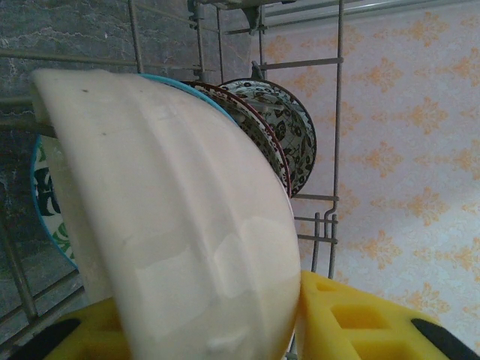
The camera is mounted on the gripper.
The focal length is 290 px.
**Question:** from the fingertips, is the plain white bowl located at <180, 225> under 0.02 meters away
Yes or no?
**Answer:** No

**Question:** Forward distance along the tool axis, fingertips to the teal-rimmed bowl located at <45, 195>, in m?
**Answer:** Around 0.069 meters forward.

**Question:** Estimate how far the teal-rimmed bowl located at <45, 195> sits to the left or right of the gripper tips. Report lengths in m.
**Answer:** About 0.107 meters left, I think.

